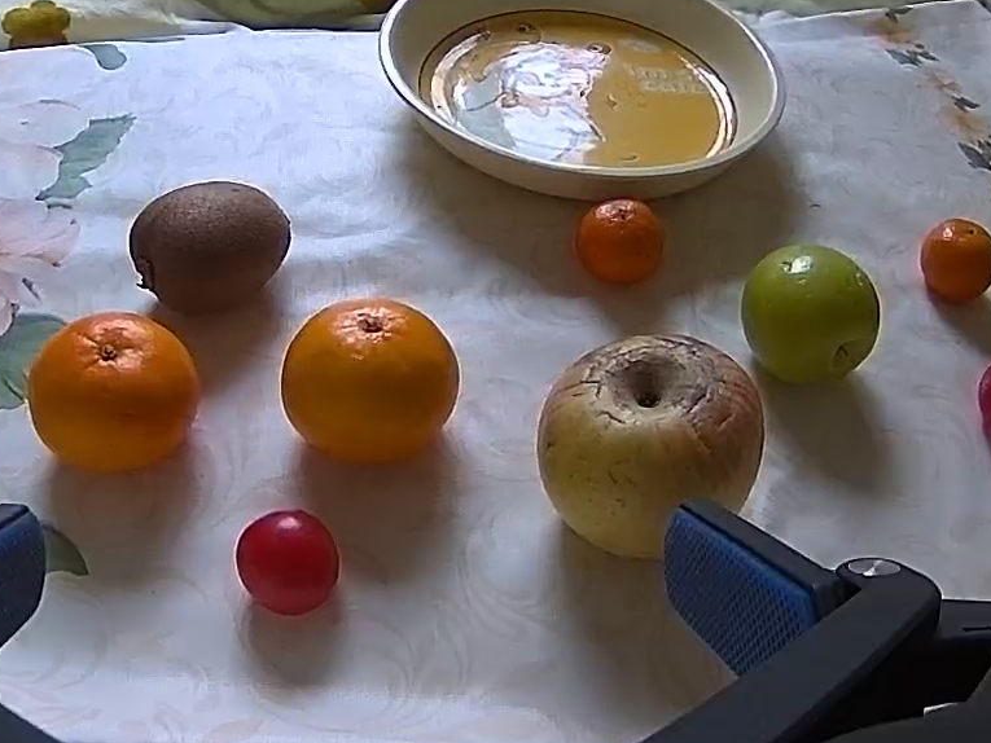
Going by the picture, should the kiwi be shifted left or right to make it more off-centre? Left
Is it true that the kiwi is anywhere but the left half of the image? No
